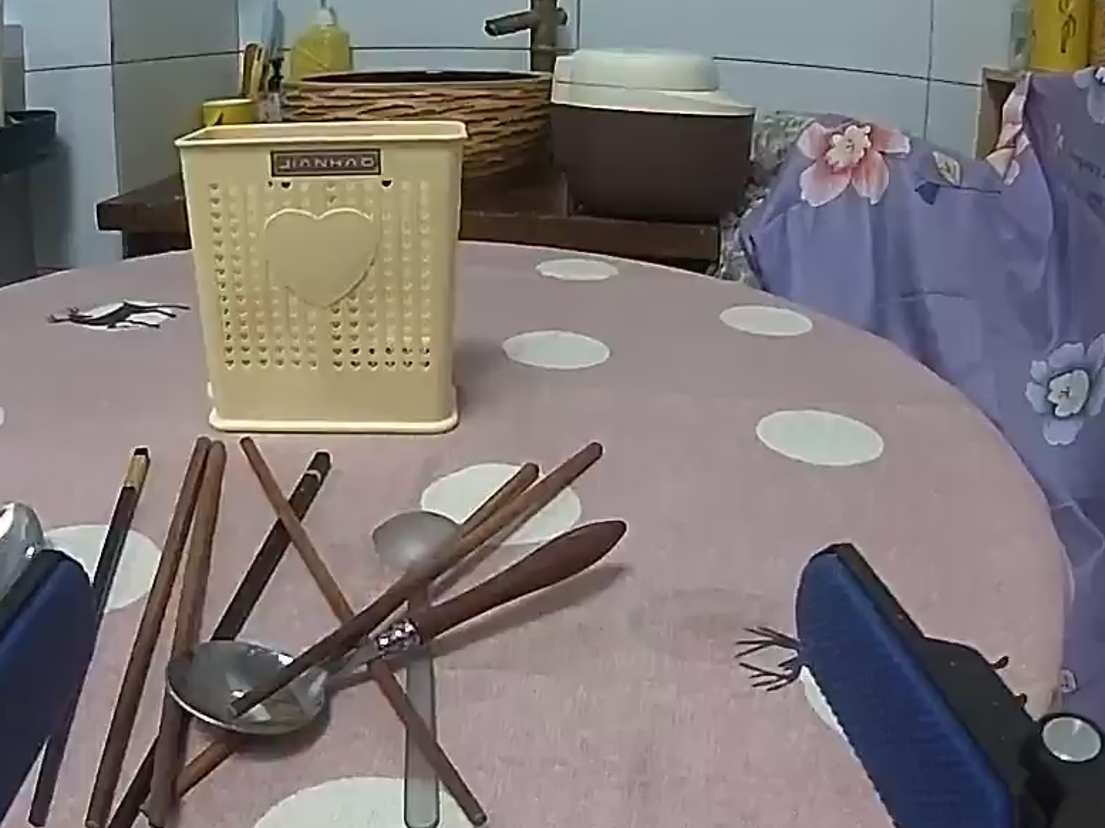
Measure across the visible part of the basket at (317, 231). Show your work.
Real size: about 13.1 cm
Edge pixels: (196, 276), (455, 276)
Size in pixels = 455 - 196 = 259 px
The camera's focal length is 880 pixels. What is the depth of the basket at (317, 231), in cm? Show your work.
Distance from the camera = focal length * real size / size in pixels = 880 * 13.1 / 259 = 44.5 cm
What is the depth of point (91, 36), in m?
1.104
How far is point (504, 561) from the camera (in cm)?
34.4
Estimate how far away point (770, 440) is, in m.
0.440
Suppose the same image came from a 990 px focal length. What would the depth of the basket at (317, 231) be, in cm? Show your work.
Distance from the camera = focal length * real size / size in pixels = 990 * 13.1 / 259 = 50.1 cm
